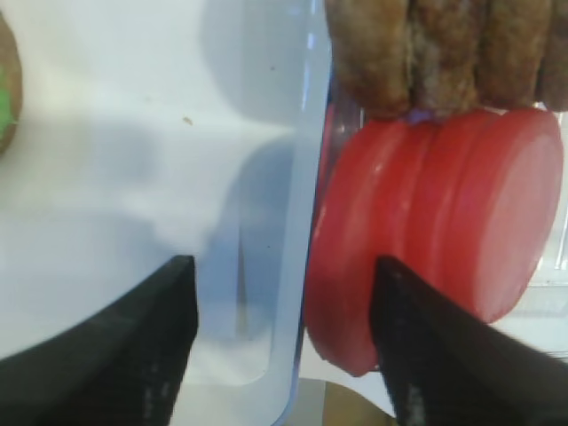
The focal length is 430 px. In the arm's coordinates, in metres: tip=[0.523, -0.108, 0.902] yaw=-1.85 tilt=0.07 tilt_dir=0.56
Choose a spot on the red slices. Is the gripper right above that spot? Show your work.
Red slices: pixel (435, 223)
Where the gripper would land: (292, 205)
Gap right in the image ~ 0.043 m
Gap up in the image ~ 0.017 m (as if seen from straight overhead; perspective puts the point's pixel below the landing spot)
Image right, in the arm's axes = (cos(yaw), sin(yaw)) = (cos(-1.85), sin(-1.85)) = (-0.276, -0.961)
Image up, in the arm's axes = (-sin(yaw), cos(yaw)) = (0.961, -0.276)
Move = gap right * image right + gap up * image up = 0.043 * (-0.276, -0.961) + 0.017 * (0.961, -0.276) = (0.004, -0.046) m
New position = tip + move = (0.523, -0.108) + (0.004, -0.046) = (0.527, -0.154) m
Length of the move = sqrt(0.004**2 + (-0.046)**2) = 0.046 m
Lined up (within 0.02 m)? 0.046 >= 0.02, so no
